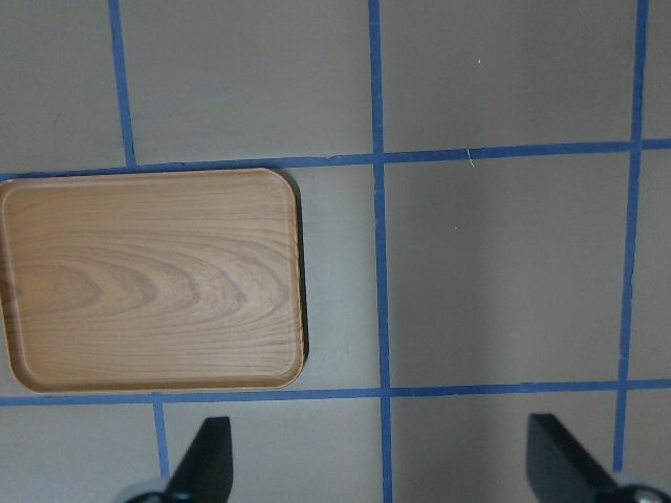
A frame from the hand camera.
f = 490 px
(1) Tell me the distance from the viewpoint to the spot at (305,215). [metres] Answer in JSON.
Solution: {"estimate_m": 0.482}
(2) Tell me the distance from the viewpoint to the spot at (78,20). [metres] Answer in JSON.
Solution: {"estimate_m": 0.460}
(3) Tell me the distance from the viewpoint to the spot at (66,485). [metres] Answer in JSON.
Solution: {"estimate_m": 0.541}
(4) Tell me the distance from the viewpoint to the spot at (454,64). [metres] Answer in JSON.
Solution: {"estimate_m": 0.454}
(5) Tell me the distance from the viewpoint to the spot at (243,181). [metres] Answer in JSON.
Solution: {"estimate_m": 0.478}
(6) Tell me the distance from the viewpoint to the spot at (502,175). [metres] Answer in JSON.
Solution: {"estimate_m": 0.469}
